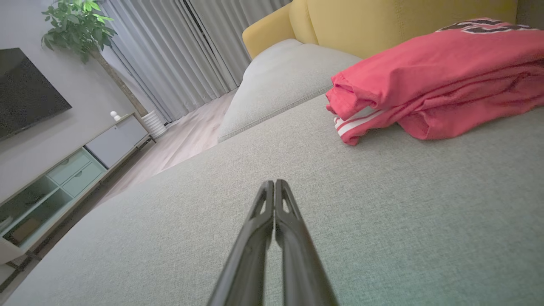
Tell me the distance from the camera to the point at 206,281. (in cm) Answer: 19.6 centimetres
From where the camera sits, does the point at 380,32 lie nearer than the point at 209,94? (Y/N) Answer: Y
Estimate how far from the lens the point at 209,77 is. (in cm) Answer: 352.0 centimetres
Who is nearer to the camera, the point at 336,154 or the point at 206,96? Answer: the point at 336,154
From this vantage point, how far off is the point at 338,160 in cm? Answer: 23.6 centimetres
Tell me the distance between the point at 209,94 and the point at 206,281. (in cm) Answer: 390.9 centimetres
